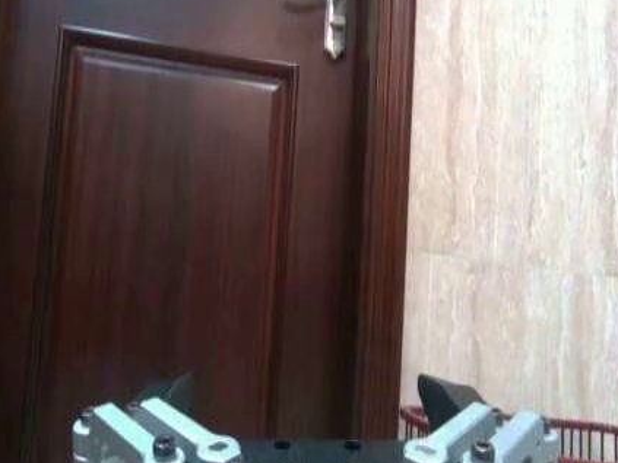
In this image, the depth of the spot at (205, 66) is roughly 0.86 m.
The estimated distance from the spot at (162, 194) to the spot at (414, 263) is 0.44 m.
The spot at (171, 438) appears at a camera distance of 0.14 m.
